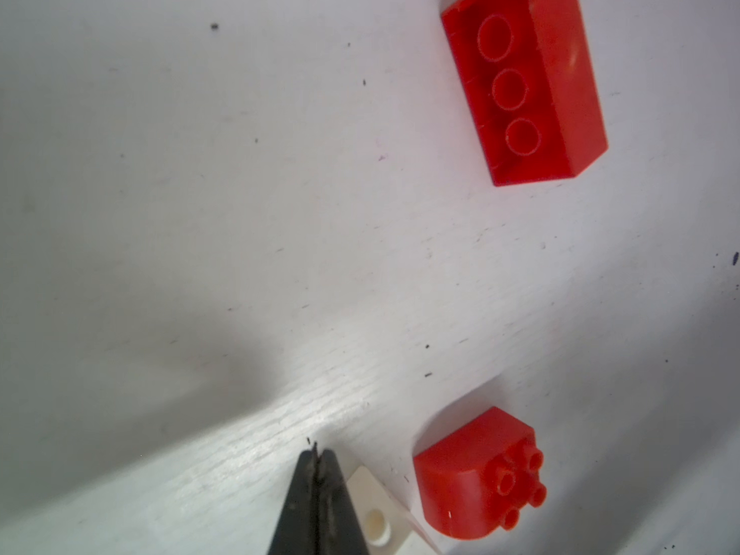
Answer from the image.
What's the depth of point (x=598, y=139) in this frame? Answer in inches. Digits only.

5.0

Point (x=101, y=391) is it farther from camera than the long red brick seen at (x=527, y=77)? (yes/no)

No

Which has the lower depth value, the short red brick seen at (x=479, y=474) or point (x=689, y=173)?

short red brick seen at (x=479, y=474)

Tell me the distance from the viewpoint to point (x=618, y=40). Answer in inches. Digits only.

6.9

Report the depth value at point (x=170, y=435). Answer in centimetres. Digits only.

9.6

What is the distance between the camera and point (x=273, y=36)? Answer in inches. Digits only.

3.8

